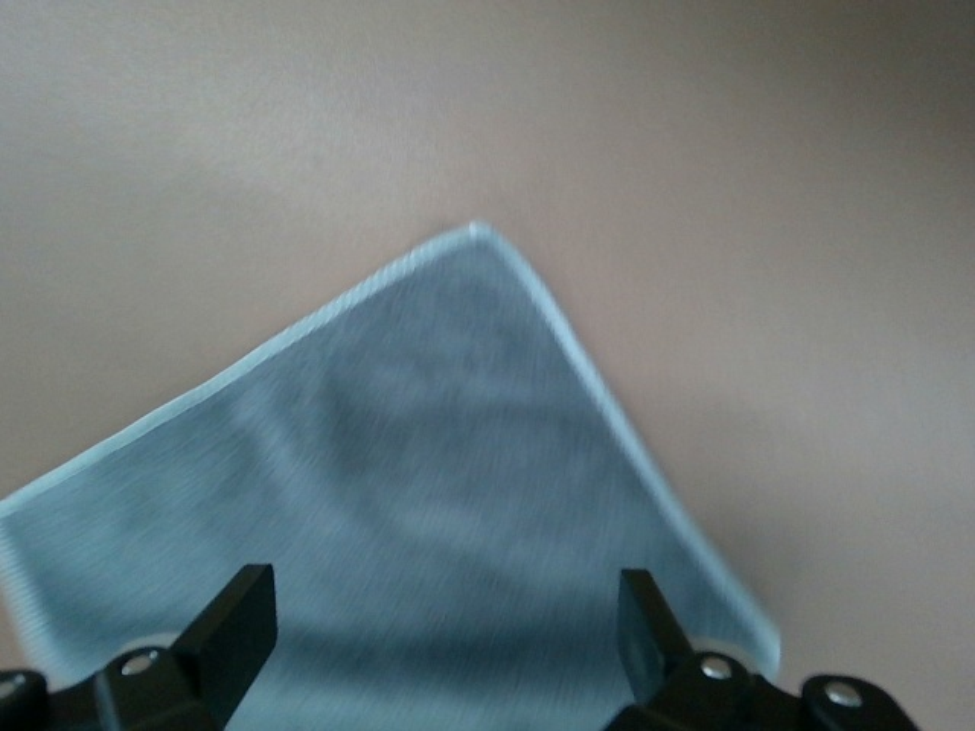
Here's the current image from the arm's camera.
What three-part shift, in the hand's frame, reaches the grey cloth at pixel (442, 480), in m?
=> left by 0.008, up by 0.008, forward by 0.068
